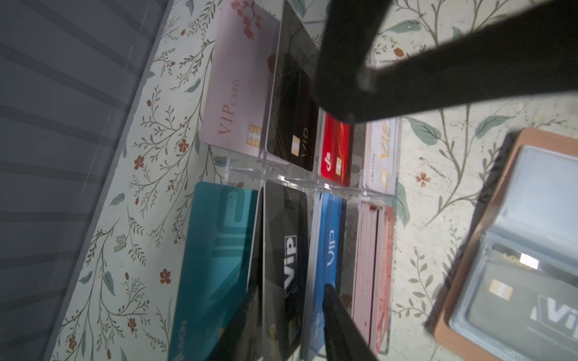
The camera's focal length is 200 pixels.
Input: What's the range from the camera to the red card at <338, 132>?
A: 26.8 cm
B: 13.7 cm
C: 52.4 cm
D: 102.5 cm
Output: B: 13.7 cm
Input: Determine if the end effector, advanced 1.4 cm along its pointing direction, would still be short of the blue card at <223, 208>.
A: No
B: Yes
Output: B: Yes
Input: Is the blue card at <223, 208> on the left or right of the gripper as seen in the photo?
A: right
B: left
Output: B: left
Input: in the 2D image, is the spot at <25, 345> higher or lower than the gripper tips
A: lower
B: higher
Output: A: lower
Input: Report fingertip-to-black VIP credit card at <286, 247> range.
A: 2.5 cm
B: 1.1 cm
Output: A: 2.5 cm
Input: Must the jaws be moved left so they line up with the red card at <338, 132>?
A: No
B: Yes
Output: A: No
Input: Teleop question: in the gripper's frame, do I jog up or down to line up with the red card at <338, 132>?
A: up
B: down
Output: A: up
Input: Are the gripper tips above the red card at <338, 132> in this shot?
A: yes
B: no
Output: B: no
